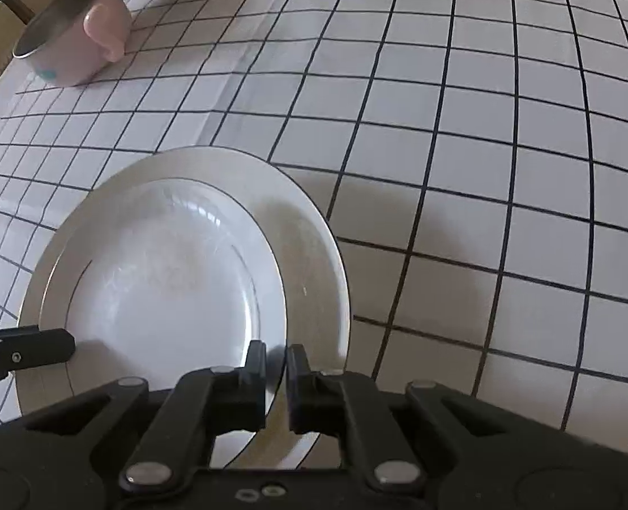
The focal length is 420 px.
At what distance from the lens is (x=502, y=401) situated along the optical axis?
0.174 m

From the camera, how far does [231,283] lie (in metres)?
0.179

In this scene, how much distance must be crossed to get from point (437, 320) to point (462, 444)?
0.138 m

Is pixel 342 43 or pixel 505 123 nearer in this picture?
pixel 505 123

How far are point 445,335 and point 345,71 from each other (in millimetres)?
190

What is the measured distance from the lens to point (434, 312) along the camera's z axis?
0.199 metres

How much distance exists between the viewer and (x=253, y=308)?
171 millimetres

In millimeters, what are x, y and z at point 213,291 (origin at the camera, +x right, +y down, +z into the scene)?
(-44, 16, 182)

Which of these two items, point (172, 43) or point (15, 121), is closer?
point (172, 43)

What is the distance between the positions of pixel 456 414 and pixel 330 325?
7.8 centimetres

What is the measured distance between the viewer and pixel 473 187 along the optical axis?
218 millimetres

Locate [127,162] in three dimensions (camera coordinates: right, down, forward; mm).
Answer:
(-143, -72, 297)

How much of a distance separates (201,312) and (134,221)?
0.065 metres

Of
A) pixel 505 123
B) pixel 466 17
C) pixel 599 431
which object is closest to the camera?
pixel 599 431

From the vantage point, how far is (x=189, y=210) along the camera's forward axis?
0.639 ft

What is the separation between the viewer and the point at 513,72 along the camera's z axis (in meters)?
0.240

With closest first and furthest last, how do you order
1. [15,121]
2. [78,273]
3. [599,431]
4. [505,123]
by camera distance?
[599,431]
[78,273]
[505,123]
[15,121]

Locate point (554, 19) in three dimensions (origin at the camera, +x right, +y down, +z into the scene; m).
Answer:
(0.190, -0.178, 0.248)

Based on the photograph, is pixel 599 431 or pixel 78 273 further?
pixel 78 273

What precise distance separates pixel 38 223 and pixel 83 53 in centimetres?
16.8

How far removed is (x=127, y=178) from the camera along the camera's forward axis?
213 mm

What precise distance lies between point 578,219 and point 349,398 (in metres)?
0.181

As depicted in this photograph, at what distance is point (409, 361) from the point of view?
19.4cm
